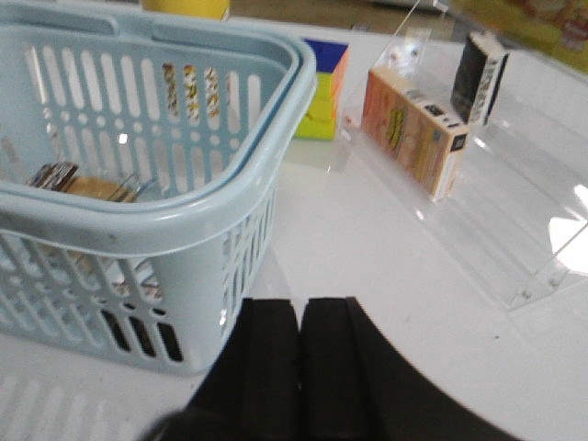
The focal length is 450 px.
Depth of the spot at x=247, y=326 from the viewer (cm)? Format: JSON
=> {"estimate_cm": 10.0}
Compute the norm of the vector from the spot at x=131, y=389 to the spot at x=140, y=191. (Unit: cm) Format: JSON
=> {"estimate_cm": 20.3}
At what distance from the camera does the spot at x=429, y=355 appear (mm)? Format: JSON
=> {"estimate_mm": 351}
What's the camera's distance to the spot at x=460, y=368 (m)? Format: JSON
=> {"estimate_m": 0.343}
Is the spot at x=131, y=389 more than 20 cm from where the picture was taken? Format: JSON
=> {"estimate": true}
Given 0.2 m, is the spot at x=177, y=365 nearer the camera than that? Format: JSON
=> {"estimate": false}
